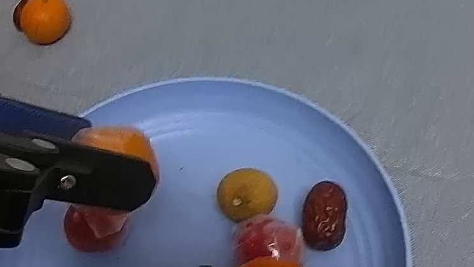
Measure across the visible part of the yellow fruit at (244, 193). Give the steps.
Real span ≈ 2.9 cm
Edge pixels: (217, 201), (275, 185)
Apparent span = √((275 − 217)² + (201 − 185)²) = 60 px
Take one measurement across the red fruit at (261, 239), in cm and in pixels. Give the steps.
Real span ≈ 3.0 cm
Edge pixels: (234, 240), (302, 238)
Apparent span = √((302 − 234)² + (240 − 238)²) = 68 px
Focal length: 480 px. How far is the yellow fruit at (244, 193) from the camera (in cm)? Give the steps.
Depth = focal length × real span / apparent span = 480 × 2.9 / 60 = 23.2 cm
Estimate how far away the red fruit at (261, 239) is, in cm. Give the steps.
Depth = focal length × real span / apparent span = 480 × 3.0 / 68 = 21.2 cm
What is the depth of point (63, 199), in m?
0.131
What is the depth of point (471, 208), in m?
0.240
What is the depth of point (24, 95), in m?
0.295
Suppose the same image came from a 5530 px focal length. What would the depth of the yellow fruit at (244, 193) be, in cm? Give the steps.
Depth = focal length × real span / apparent span = 5530 × 2.9 / 60 = 267.3 cm
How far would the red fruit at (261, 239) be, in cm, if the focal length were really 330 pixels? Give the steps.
Depth = focal length × real span / apparent span = 330 × 3.0 / 68 = 14.6 cm
